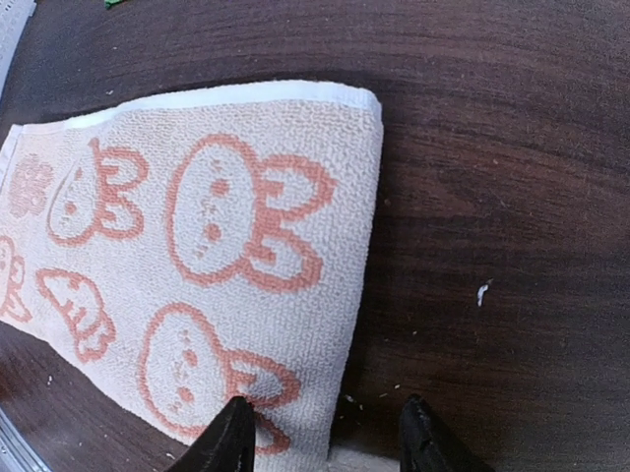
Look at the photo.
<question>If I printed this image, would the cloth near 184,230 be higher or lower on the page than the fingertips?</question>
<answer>Higher</answer>
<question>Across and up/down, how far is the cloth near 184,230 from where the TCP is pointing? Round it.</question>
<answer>Left by 5 cm, up by 5 cm</answer>
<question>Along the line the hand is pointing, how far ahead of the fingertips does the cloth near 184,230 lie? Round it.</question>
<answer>4 cm</answer>
